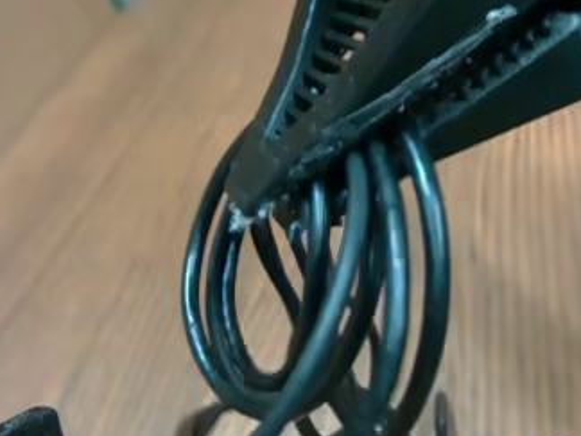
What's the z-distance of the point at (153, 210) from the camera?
557 mm
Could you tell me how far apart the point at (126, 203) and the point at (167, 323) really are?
160 mm
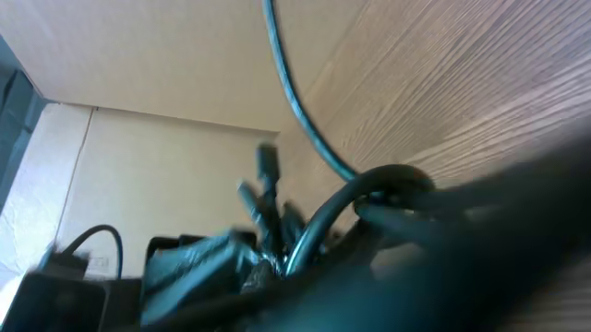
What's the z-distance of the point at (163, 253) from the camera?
179 mm
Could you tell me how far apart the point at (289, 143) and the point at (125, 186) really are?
554 mm
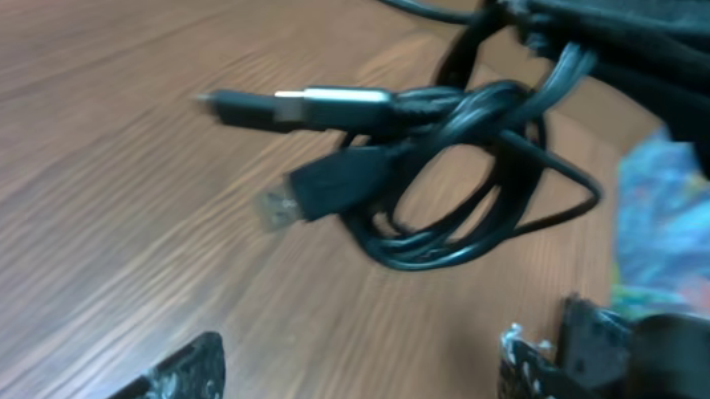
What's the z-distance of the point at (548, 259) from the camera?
511 mm
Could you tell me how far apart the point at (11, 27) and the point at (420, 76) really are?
510 mm
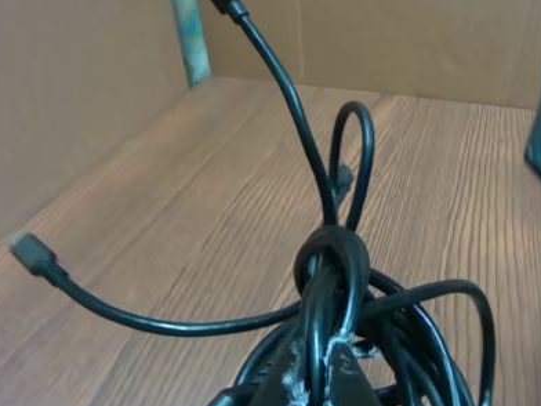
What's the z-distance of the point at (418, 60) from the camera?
762 mm
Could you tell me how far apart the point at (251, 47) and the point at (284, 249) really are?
509 mm
